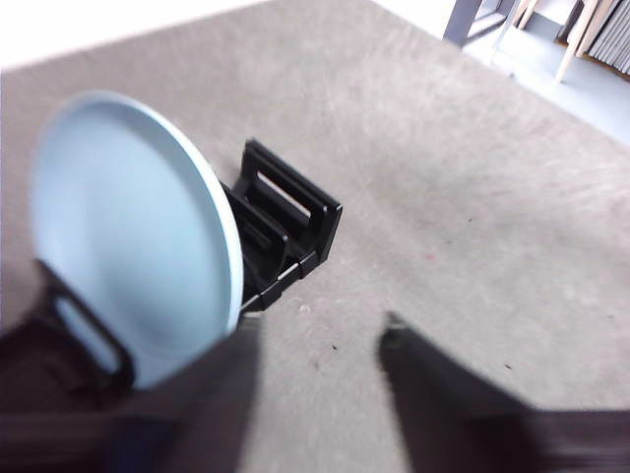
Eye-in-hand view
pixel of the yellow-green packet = Can't see any yellow-green packet.
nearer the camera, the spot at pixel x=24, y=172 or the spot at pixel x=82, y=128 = The spot at pixel x=82, y=128.
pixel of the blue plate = x=127, y=236
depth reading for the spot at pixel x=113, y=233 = 327 mm.
